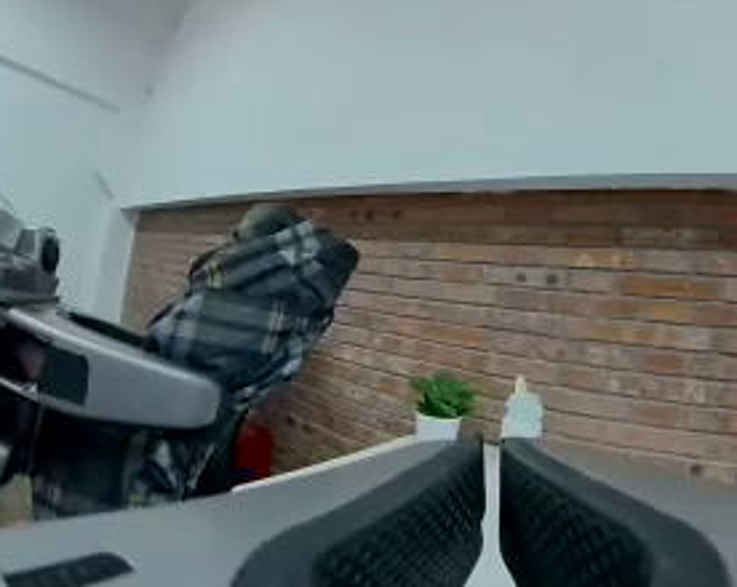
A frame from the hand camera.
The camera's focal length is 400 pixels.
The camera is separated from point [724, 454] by 65.1 centimetres.
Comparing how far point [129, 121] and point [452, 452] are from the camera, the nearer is point [452, 452].
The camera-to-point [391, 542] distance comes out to 7.4 centimetres.
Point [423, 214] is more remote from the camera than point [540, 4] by 40.5 centimetres.
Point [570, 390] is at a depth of 91.6 centimetres.
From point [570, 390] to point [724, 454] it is 39.9 centimetres.
